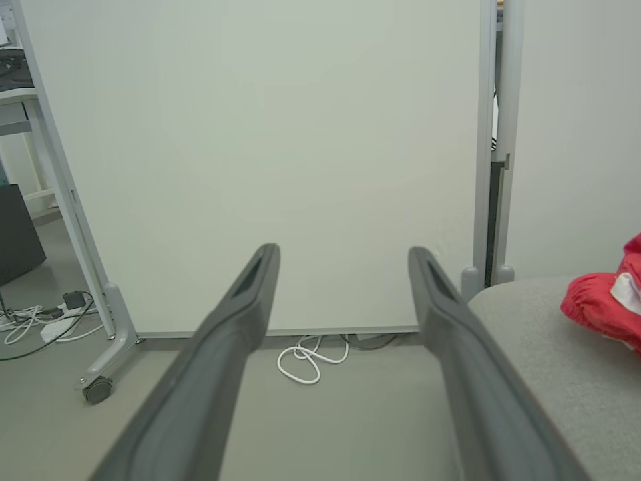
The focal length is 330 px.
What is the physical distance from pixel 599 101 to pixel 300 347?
2.993 feet

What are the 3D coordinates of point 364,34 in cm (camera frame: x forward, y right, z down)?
(62.6, 8.6, -40.4)

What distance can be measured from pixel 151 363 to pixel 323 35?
978 millimetres

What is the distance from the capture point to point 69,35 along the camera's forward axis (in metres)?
0.72

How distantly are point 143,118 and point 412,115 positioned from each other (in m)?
0.60

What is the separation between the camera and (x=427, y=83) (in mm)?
638

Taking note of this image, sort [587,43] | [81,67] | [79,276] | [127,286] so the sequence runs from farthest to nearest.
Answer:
[79,276]
[127,286]
[81,67]
[587,43]

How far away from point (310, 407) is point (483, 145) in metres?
0.70

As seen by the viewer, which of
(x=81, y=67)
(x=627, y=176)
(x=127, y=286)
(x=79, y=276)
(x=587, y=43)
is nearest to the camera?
(x=587, y=43)

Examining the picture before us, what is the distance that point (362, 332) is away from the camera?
0.88m

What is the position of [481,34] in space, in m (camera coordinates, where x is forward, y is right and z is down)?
(0.589, 0.306, -0.395)

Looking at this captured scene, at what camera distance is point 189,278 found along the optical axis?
35.67 inches

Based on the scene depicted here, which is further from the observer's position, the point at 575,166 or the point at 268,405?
the point at 268,405

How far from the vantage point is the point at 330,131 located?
0.70m

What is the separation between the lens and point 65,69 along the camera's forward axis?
0.75m

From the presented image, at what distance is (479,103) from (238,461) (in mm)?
869

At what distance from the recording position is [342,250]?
80.3 cm

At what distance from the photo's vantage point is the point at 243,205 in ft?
2.63

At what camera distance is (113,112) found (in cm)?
77.0

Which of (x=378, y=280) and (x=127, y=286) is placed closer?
(x=378, y=280)

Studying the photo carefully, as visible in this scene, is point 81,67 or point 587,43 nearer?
point 587,43

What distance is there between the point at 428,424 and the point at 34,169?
3.96 meters

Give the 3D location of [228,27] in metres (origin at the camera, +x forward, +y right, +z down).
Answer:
(0.665, -0.188, -0.431)
